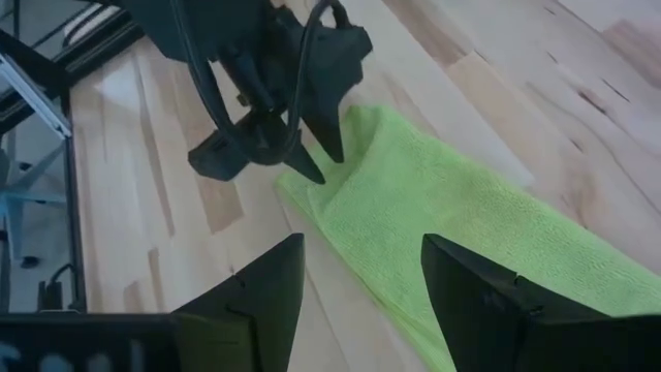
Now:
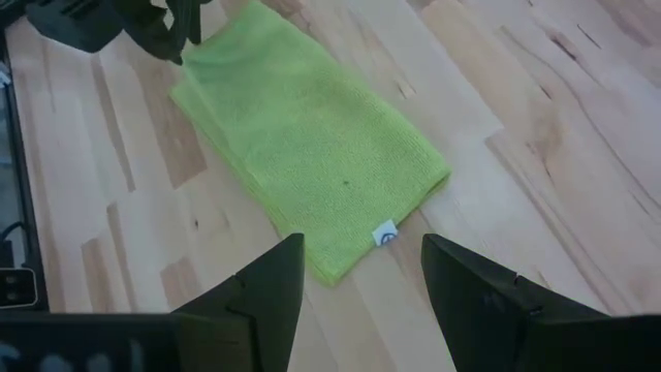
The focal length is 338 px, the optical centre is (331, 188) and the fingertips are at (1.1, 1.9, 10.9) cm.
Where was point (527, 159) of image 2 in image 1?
[562, 210]
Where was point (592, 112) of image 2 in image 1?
[624, 162]
